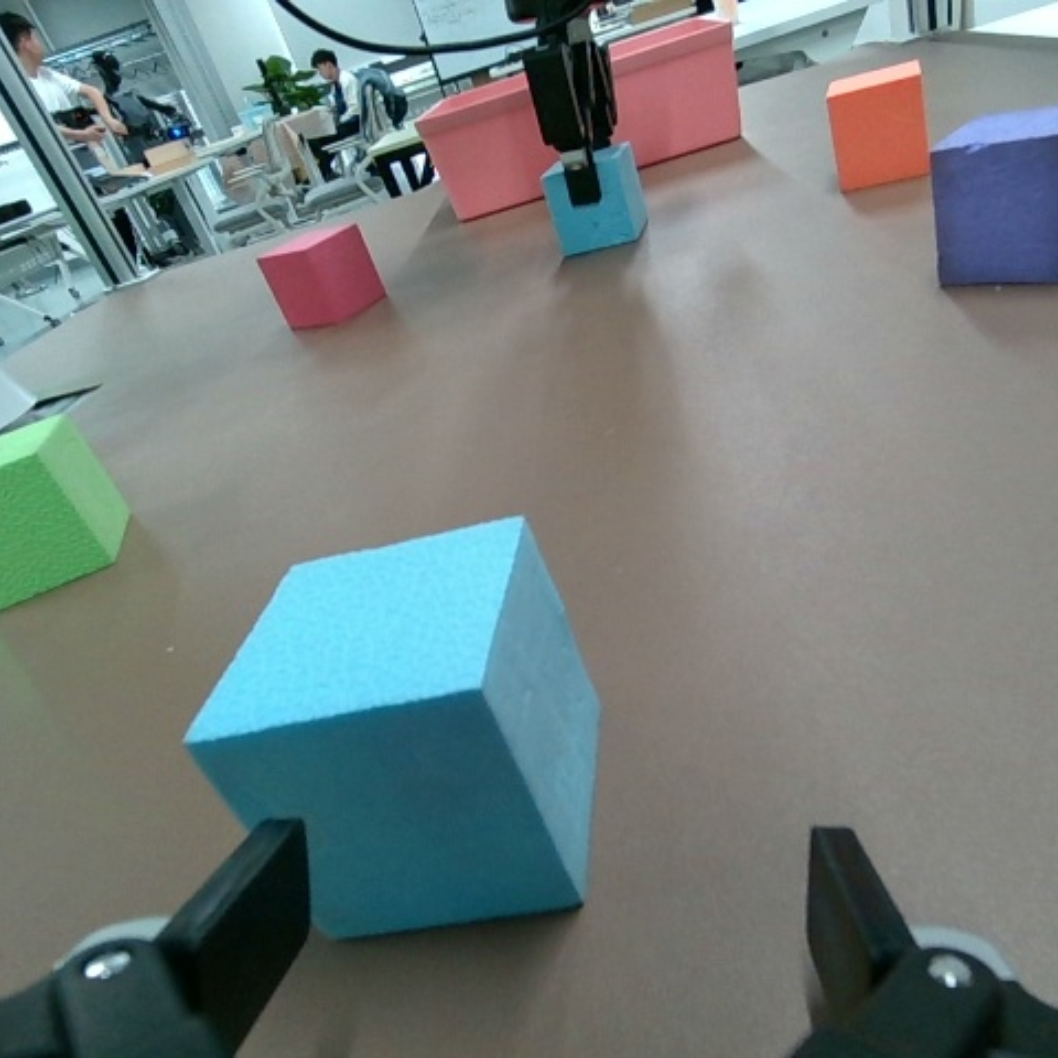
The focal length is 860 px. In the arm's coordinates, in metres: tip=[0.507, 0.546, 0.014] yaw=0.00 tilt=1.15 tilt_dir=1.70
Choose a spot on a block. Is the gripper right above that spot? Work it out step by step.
Block: pixel (411, 739)
Going straight down, the gripper lands at: (603, 918)
Gap right in the picture: about -0.020 m
Gap up in the picture: about 0.004 m
Picture right, in the arm's axes = (cos(yaw), sin(yaw)) = (cos(0.00), sin(0.00)) = (1.000, 0.000)
Picture up, in the arm's axes = (-sin(yaw), cos(yaw)) = (0.000, 1.000)
Move = gap right * picture right + gap up * picture up = -0.020 * (1.000, 0.000) + 0.004 * (0.000, 1.000) = (-0.020, 0.004) m
Target = tip + move = (0.507, 0.546) + (-0.020, 0.004) = (0.487, 0.550) m
Length of the move = sqrt((-0.020)^2 + 0.004^2) = 0.02040 m
Lined up (within 0.02 m)? 0.02040 >= 0.02, so no
